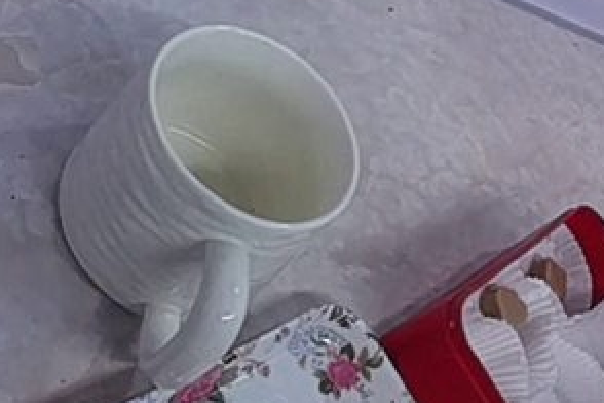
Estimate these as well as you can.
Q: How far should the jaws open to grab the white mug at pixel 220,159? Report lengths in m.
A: approximately 0.085 m
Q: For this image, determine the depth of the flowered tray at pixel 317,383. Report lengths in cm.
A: approximately 31.0 cm
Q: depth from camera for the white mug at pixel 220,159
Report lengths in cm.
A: approximately 31.9 cm
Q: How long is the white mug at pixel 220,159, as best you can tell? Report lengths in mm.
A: approximately 121 mm
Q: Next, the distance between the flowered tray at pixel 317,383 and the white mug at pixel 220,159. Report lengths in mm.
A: approximately 109 mm
